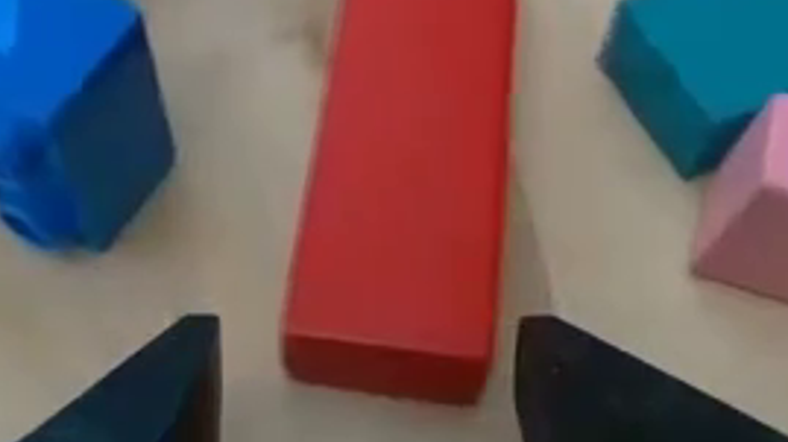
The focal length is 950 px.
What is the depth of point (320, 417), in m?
0.118
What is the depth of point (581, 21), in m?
0.147
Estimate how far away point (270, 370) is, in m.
0.121
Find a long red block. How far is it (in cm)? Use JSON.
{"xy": [391, 317], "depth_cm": 10.9}
